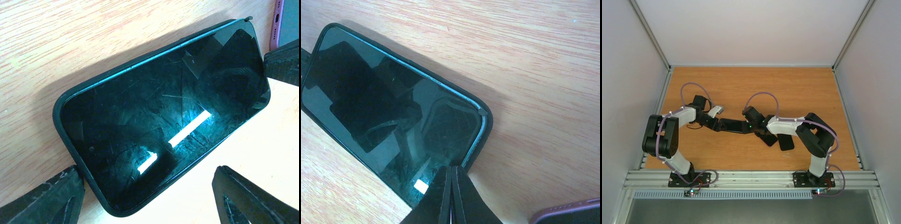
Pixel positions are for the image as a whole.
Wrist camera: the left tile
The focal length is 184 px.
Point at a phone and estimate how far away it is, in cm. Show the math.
Pixel: (163, 117)
Opposite edges: (145, 55), (198, 162)
Size in pixels = √((198 − 145)² + (162 − 55)²) = 119 px
Physical size ≈ 7.7 cm
Depth = focal length × physical size ÷ size in pixels = 184 × 7.7 ÷ 119 = 11.9 cm
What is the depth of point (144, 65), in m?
0.106
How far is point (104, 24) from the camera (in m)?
0.106
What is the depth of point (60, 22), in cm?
9.5
